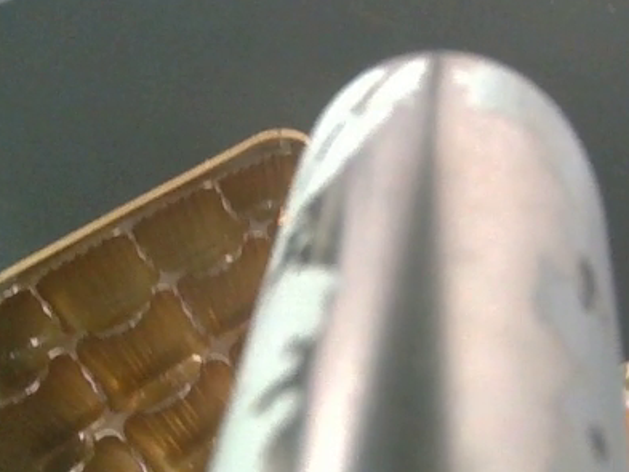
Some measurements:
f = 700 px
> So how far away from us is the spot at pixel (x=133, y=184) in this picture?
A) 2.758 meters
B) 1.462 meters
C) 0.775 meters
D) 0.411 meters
D
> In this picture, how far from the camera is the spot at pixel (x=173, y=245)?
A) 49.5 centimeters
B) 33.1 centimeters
B
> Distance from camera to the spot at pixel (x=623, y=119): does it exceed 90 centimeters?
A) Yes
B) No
B
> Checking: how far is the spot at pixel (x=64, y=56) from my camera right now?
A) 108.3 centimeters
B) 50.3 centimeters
B
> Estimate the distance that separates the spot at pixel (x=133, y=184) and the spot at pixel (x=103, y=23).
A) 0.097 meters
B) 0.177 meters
B
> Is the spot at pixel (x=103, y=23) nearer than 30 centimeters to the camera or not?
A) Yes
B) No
B
